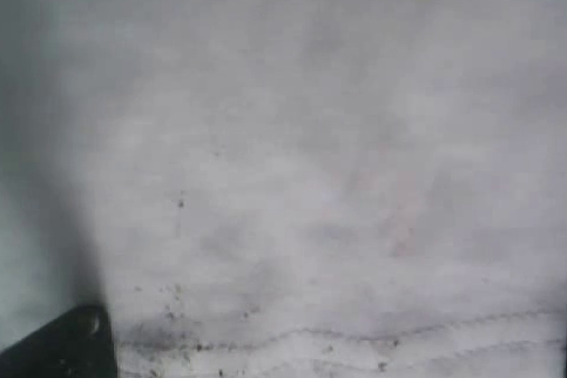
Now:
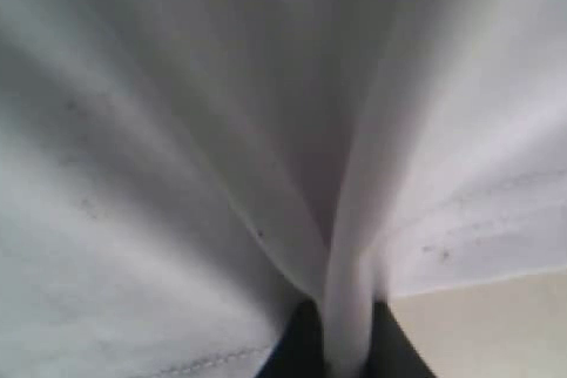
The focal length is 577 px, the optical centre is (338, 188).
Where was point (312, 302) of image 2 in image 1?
moved
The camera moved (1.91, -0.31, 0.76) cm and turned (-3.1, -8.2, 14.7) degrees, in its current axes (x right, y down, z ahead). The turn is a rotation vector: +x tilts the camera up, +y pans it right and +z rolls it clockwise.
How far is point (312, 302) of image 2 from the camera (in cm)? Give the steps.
In image 1: it moved, so can't triangulate
Depth by eye ≈ 11.5 cm
